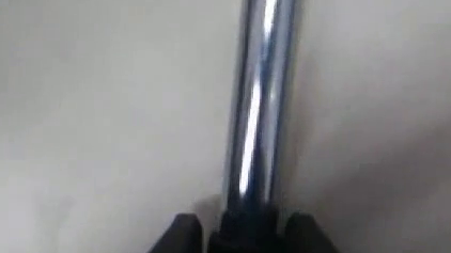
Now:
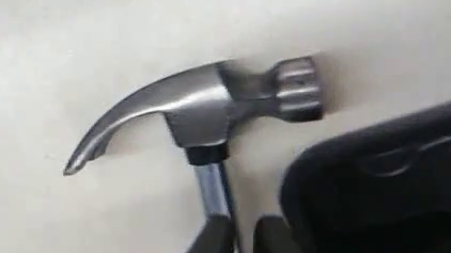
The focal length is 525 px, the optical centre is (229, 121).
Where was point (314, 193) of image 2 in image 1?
out of view
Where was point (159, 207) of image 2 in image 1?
out of view
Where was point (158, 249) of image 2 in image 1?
out of view
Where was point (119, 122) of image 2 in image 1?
out of view
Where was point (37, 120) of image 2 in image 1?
out of view
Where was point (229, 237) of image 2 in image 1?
on the gripper
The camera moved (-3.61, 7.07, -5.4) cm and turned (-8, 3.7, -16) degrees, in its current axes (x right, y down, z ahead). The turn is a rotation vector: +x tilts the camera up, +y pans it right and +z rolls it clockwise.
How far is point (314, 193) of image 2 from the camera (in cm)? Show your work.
Same point in image 1: out of view, so can't triangulate
Depth by eye ≈ 17.9 cm
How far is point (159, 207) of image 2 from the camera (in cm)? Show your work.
Same point in image 1: out of view, so can't triangulate
Depth by eye ≈ 21.2 cm
